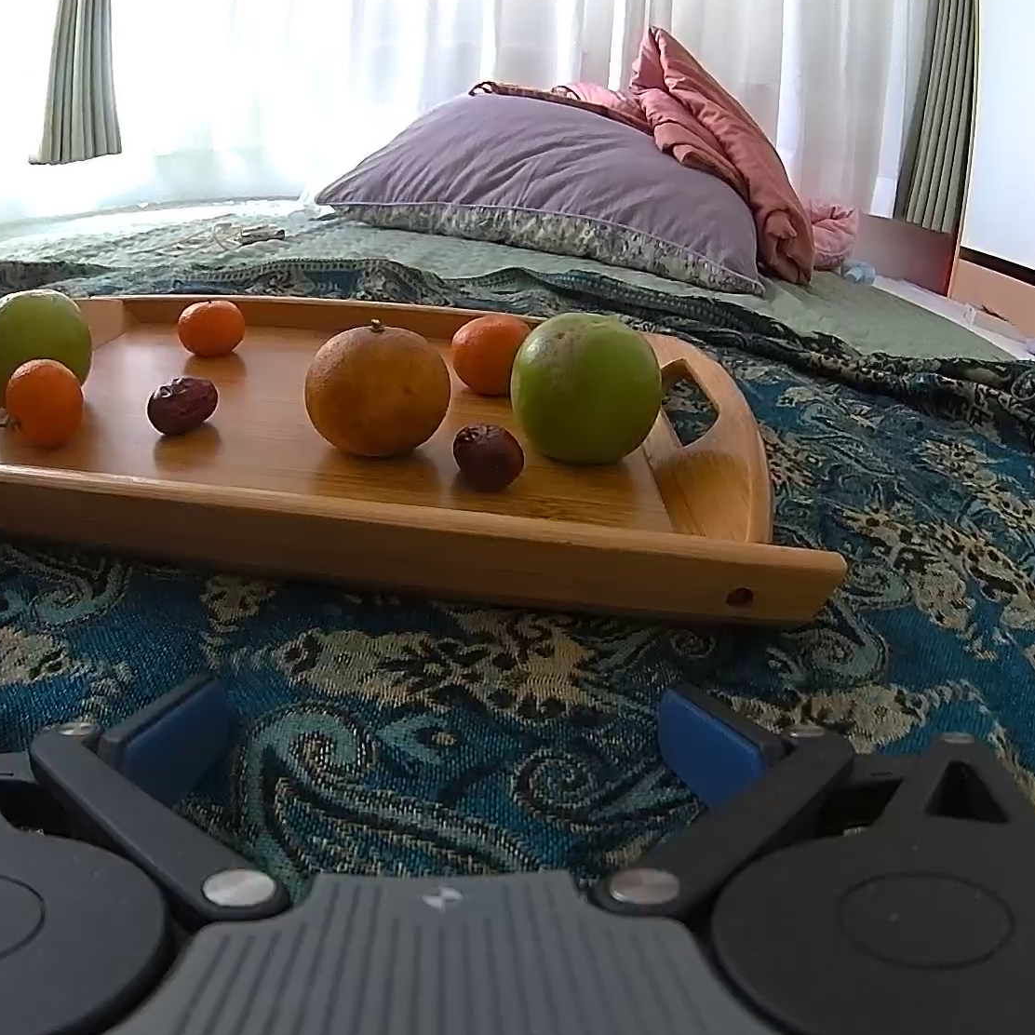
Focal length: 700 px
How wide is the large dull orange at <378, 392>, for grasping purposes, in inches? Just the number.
2.0
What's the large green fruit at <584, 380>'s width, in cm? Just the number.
5.5
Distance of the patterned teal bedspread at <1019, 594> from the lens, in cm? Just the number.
20.6
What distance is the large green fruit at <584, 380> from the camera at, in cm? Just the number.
23.7
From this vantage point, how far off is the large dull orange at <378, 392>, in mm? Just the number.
230
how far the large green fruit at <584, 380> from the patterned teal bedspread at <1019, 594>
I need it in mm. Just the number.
200
